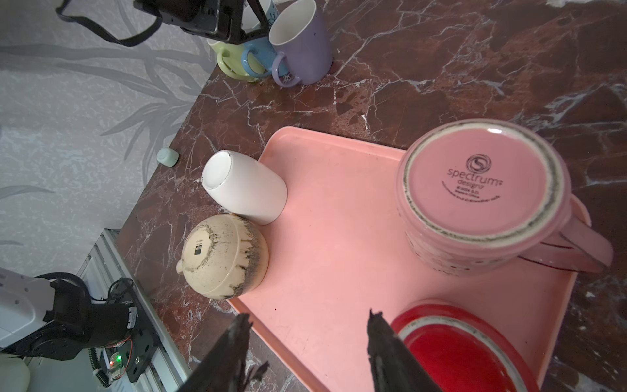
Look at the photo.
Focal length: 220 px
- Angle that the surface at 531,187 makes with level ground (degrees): 10
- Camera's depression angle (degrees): 56
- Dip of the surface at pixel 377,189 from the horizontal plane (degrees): 2
